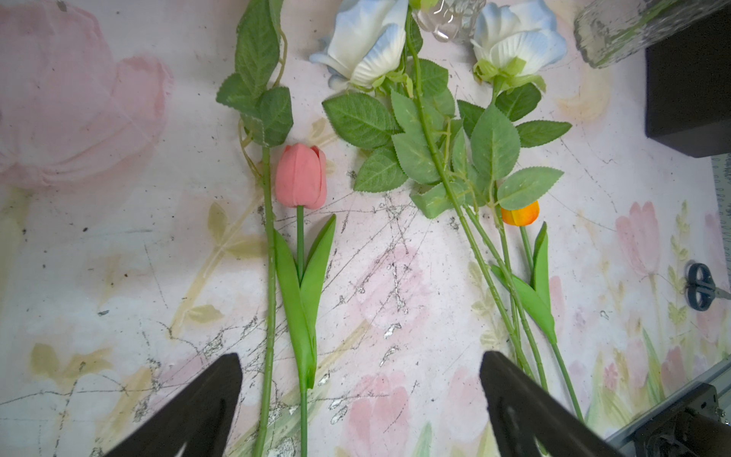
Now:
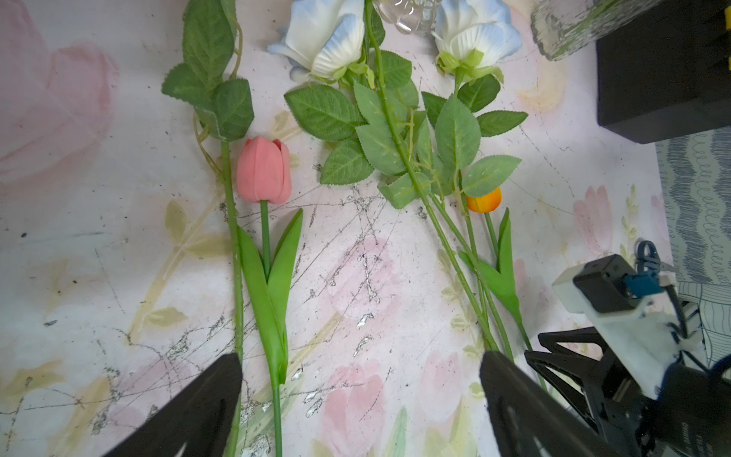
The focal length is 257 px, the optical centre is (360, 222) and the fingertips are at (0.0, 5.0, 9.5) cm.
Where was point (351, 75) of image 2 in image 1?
[389, 84]
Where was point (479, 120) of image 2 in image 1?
[519, 130]
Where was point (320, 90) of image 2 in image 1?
[357, 98]
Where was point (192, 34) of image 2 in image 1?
[244, 45]
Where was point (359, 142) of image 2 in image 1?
[394, 150]
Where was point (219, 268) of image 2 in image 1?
[255, 269]
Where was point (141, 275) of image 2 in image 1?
[184, 272]
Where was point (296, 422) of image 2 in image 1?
[321, 427]
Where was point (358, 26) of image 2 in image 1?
[400, 35]
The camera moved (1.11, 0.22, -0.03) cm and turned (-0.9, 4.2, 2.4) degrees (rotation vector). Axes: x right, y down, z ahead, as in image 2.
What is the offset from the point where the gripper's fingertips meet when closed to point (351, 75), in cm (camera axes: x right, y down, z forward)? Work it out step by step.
In image 1: (389, 84)
Lens distortion: small
Corrected for the turn = (389, 84) rotated by (0.9, -4.2, -2.4) degrees = (364, 79)
Parallax in x = 364 - 351 = 13 px
Pixels from centre = 364 - 360 = 4 px
Depth = (focal length * move right - pixels from centre * move ahead) / parallax = (257 * 1.11 - 4 * (-0.03)) / 13 = (285.27 - (-0.12)) / 13 = 285.39 / 13 = 22.0 cm
Right of the camera ~ -0.8 cm
Down from the camera ~ -11.8 cm
Offset = (right, down, depth) - fingertips = (-0.8, -11.8, 22.0) - (0.0, 5.0, 9.5) = (-0.8, -16.8, 12.5) cm
Between the fingers? no
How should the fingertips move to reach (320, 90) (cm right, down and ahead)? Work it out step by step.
In image 1: (357, 98)
Lens distortion: small
Corrected for the turn = (357, 98) rotated by (0.9, -4.2, -2.4) degrees = (333, 93)
Parallax in x = 333 - 320 = 13 px
Pixels from centre = 333 - 360 = -27 px
Depth = (focal length * move right - pixels from centre * move ahead) / parallax = (257 * 1.11 - (-27) * (-0.03)) / 13 = (285.27 - 0.81) / 13 = 284.46 / 13 = 21.9 cm
Right of the camera ~ -3.4 cm
Down from the camera ~ -10.5 cm
Offset = (right, down, depth) - fingertips = (-3.4, -10.5, 21.9) - (0.0, 5.0, 9.5) = (-3.4, -15.5, 12.4) cm
Between the fingers? no
